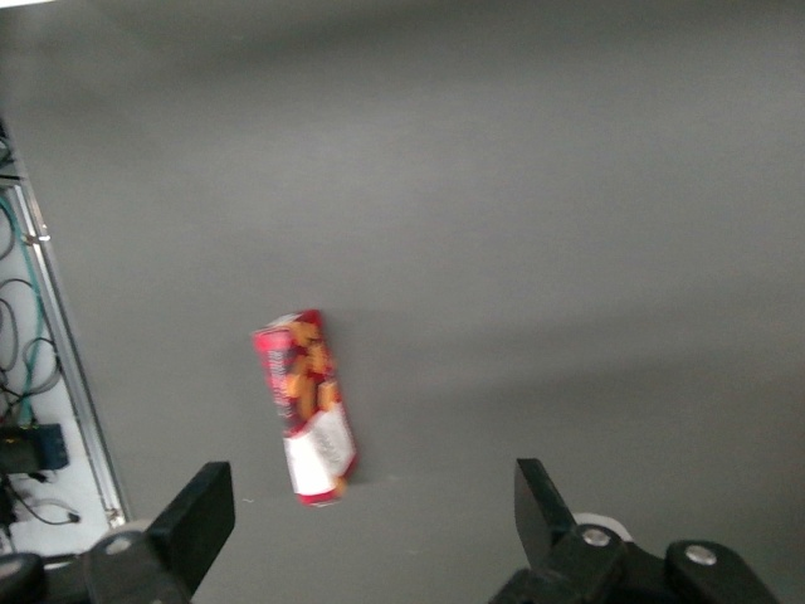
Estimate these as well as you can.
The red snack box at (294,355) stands 11 cm high.
